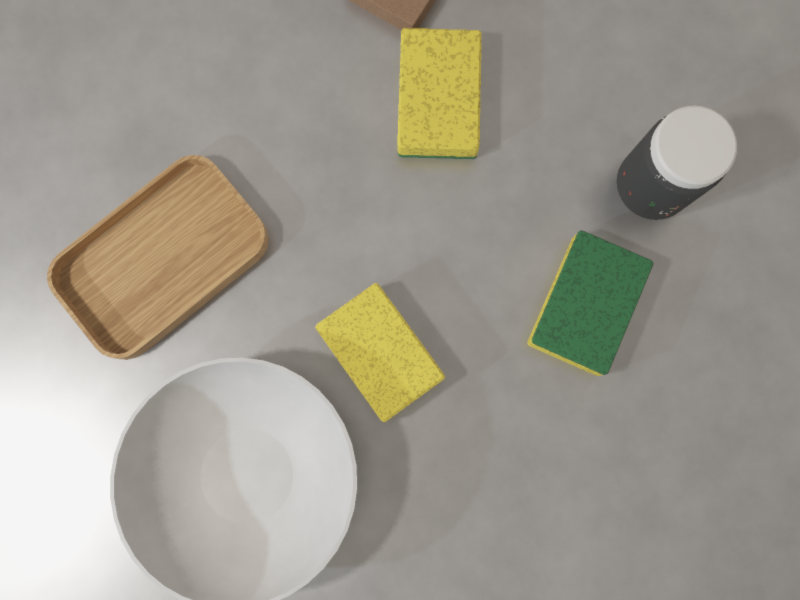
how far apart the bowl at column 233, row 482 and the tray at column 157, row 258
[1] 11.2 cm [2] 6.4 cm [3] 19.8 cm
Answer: 3
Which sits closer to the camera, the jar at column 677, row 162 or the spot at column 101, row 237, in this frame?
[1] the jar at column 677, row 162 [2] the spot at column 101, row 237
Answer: 1
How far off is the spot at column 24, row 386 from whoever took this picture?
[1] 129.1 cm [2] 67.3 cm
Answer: 2
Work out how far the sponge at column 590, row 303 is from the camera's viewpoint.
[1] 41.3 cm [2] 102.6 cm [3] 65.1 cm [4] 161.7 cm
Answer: 3
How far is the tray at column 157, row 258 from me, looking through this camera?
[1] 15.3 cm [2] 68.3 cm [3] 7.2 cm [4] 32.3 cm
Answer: 2
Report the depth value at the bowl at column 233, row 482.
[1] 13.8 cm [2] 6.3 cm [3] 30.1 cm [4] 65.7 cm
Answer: 4
